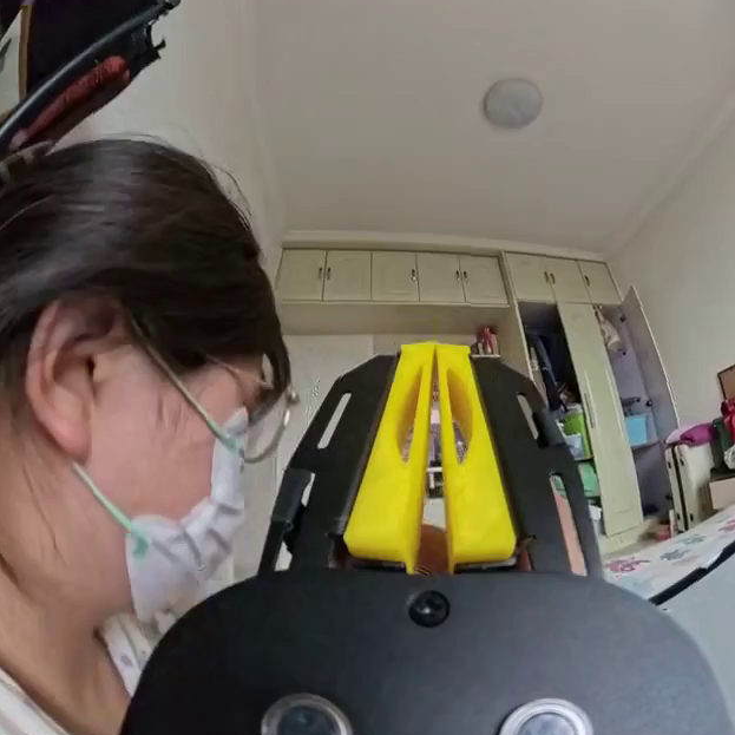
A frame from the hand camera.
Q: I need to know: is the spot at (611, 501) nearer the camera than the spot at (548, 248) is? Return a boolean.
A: True
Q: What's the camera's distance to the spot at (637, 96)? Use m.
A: 1.68
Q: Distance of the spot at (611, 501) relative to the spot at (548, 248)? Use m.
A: 3.21
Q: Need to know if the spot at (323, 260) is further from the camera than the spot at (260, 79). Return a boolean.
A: True
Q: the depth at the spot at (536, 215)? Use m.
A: 3.29
